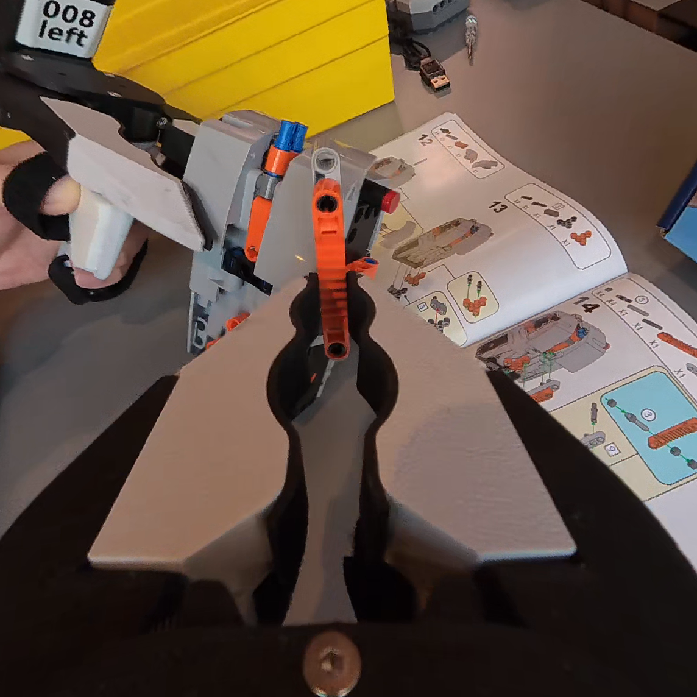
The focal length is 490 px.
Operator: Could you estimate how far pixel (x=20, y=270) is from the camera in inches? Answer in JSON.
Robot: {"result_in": 10.4}
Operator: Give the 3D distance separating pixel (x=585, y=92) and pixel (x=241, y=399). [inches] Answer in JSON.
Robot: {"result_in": 13.4}
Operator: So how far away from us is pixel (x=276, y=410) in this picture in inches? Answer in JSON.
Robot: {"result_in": 3.5}
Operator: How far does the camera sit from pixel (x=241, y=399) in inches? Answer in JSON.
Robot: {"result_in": 3.5}
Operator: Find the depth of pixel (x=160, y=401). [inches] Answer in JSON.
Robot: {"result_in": 3.5}
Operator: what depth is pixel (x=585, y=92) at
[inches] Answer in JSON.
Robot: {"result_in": 12.5}
